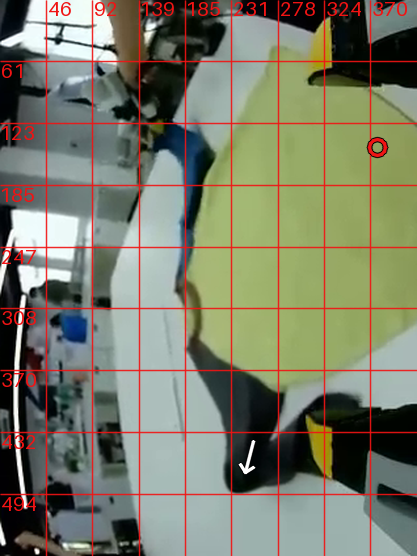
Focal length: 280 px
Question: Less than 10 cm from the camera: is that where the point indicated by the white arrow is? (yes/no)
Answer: No.

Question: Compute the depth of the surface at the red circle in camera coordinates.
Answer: Looks like 18.4 cm.

